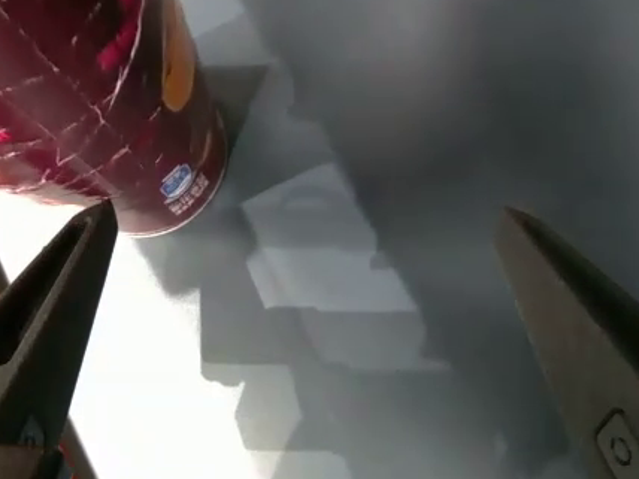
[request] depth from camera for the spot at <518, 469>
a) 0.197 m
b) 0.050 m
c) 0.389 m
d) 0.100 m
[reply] a
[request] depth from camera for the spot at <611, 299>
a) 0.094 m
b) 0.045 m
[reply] a
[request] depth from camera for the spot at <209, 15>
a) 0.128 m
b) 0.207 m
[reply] b
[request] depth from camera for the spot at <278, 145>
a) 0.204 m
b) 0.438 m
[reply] a
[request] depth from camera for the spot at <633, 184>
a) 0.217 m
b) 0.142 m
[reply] a
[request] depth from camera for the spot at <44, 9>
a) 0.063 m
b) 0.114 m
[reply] a
